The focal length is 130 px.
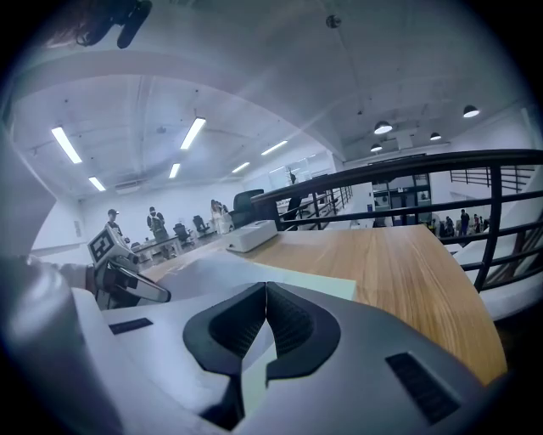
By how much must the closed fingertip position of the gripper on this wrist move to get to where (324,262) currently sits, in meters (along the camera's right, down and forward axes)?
(0.164, 0.074, 0.237)

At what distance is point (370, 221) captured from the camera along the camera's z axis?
3.481 metres

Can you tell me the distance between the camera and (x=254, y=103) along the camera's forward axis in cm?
129.2

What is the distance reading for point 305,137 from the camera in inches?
178.13

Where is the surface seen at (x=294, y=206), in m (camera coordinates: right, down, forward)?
(0.402, -0.177, 2.036)

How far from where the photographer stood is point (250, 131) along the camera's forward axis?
3.827 meters

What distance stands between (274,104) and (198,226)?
5.131m

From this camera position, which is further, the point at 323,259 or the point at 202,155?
the point at 202,155

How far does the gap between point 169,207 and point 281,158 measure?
16.671 ft

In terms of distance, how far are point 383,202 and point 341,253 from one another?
25.179 ft

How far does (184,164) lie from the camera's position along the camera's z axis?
4.271 m

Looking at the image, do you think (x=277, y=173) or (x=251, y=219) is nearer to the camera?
(x=251, y=219)

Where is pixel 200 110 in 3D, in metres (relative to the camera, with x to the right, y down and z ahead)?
(-1.685, -2.610, 2.372)

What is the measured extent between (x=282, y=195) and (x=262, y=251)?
1.453ft

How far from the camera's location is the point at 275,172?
5408 mm

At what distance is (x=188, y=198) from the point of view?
4922 mm

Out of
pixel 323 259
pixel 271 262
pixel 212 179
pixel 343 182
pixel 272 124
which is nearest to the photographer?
pixel 323 259

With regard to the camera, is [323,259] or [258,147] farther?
[258,147]

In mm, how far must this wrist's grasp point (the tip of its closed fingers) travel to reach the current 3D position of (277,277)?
148

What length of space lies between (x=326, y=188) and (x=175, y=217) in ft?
18.611

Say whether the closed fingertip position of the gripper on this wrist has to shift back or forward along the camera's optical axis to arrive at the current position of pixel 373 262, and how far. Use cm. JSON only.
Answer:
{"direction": "forward", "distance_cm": 15.6}

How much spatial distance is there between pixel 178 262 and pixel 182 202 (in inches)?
206.91

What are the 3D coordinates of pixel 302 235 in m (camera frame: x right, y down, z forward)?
(0.160, 0.088, 0.614)

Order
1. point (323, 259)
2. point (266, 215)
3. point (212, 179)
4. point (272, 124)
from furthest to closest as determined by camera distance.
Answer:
point (212, 179), point (272, 124), point (266, 215), point (323, 259)

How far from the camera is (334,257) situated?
35.1cm

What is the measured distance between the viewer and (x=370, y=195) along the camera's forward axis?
5.326m

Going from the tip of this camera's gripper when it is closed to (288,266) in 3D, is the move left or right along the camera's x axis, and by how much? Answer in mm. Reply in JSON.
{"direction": "right", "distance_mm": 63}
